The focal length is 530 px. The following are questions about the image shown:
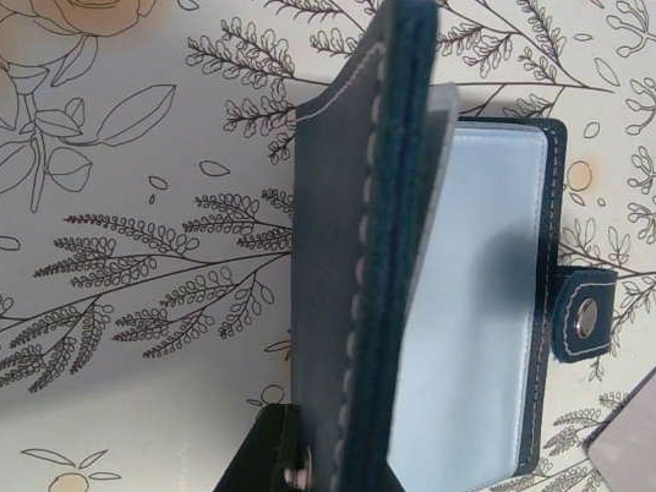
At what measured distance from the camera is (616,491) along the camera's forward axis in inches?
6.99

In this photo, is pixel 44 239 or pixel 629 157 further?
pixel 629 157

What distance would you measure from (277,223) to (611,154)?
10.5cm

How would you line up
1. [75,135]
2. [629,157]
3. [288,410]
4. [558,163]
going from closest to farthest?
[288,410], [75,135], [558,163], [629,157]

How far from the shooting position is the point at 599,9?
154 mm

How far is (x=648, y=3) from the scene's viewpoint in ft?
0.525

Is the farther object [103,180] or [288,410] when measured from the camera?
[103,180]

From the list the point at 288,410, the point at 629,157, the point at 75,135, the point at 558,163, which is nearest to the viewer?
the point at 288,410

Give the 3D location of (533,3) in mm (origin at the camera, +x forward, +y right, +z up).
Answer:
(146, 56, 66)

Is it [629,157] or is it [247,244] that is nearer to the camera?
[247,244]

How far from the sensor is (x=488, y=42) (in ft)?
0.470

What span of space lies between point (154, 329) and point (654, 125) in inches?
6.21

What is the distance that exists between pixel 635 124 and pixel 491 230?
0.068 m

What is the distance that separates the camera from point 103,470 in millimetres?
122

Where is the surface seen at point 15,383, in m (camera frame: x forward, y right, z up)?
(0.113, -0.069, -0.030)

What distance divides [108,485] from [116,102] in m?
0.089

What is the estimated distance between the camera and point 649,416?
0.178 metres

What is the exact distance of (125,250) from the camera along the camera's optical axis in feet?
0.387

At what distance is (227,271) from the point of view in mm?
126

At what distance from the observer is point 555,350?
128mm

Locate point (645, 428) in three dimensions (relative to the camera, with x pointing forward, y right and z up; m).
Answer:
(0.178, 0.104, -0.060)

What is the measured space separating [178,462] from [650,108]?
0.554ft

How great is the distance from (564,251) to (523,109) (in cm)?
4.4
